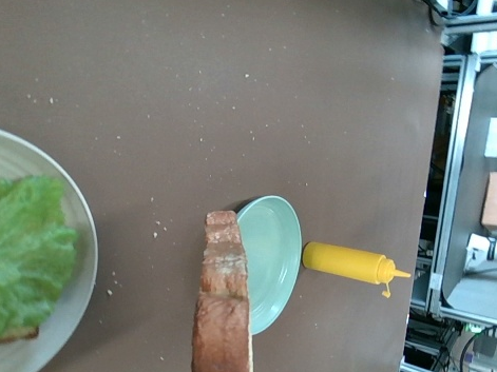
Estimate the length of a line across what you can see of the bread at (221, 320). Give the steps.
True size: about 1.8 cm
Endpoints: (194, 320), (248, 320)
Apparent size = 248 - 194 = 54 px
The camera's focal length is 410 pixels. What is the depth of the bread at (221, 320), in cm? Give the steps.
Depth = focal length * true size / apparent size = 410 * 1.8 / 54 = 13.7 cm
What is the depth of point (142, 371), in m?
0.458
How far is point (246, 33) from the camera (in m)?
0.497
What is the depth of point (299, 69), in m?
0.609
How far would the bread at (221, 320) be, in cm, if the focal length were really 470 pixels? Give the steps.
Depth = focal length * true size / apparent size = 470 * 1.8 / 54 = 15.7 cm
